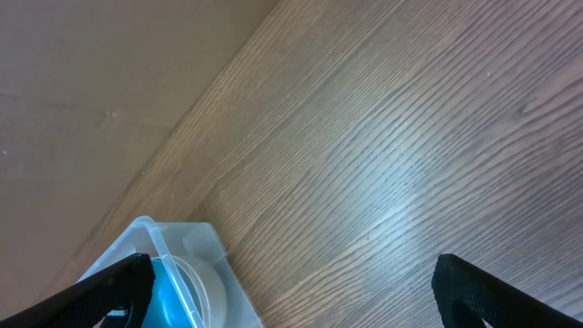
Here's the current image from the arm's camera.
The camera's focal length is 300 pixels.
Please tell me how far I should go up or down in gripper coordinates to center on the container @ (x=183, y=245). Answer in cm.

You'd move 24.9 centimetres down.

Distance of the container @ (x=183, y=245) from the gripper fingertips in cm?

43.0 centimetres, roughly.

